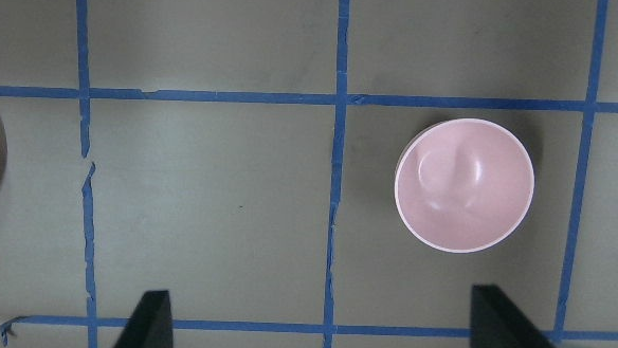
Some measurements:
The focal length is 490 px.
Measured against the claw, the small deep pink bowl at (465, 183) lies right.
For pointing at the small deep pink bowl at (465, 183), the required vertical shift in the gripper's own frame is down.
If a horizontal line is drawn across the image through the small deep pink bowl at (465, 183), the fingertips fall below it.
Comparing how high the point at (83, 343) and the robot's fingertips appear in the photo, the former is lower.
